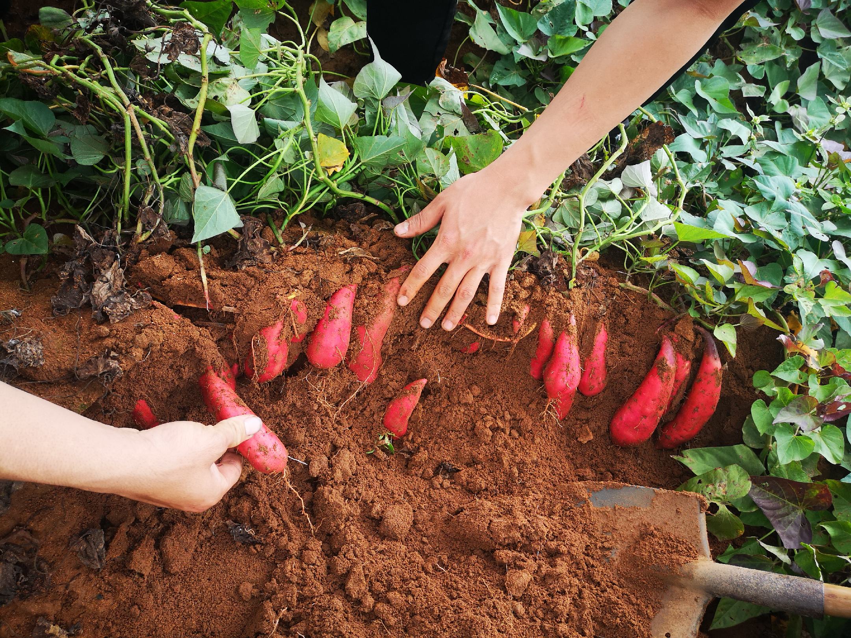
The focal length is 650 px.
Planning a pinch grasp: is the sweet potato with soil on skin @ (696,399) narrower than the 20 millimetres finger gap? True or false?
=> false
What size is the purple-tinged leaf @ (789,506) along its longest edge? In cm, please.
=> about 8.0 centimetres
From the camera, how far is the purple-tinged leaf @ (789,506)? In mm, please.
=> about 656 millimetres
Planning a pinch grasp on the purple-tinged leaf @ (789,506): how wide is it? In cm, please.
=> about 5.6 centimetres
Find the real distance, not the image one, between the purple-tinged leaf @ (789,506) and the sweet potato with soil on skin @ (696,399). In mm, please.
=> about 135 millimetres
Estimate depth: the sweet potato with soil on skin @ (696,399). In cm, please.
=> about 69.9 centimetres
